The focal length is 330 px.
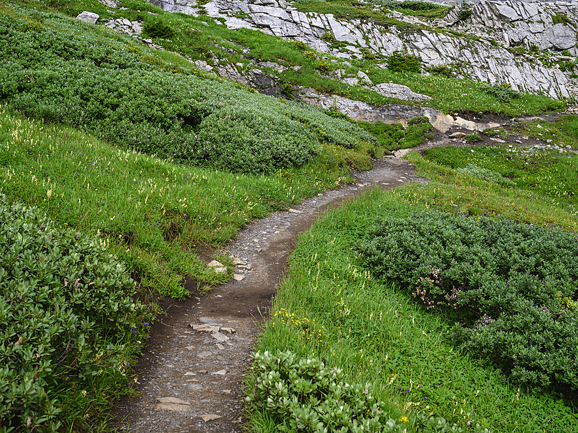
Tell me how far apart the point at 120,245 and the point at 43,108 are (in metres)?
8.28

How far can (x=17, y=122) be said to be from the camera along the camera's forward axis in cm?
926

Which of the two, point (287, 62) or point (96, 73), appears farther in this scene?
point (287, 62)

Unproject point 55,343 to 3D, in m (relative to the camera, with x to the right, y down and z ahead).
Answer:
(-2.43, 1.32, 3.46)

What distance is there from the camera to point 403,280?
6.99m

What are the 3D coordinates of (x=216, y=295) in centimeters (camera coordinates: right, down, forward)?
(-137, 149, 622)

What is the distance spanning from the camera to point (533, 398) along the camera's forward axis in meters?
4.55

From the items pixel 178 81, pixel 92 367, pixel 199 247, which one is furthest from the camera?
pixel 178 81

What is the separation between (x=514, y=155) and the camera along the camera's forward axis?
22268 mm

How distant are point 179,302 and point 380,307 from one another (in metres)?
3.56

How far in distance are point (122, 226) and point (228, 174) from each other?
587 centimetres

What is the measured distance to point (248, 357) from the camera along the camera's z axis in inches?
179

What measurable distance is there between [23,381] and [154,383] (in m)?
1.51

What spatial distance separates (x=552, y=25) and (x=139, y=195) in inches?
3024

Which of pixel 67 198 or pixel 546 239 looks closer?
pixel 67 198

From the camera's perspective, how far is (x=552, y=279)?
6.43 m

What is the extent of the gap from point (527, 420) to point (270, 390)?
132 inches

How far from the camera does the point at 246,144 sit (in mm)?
13637

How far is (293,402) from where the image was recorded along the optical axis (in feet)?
10.9

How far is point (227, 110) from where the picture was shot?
50.0ft

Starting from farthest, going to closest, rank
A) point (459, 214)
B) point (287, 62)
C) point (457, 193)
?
1. point (287, 62)
2. point (457, 193)
3. point (459, 214)

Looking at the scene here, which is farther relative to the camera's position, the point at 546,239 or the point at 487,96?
the point at 487,96

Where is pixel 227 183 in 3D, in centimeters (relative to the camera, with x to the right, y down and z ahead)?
(-199, -108, 1076)
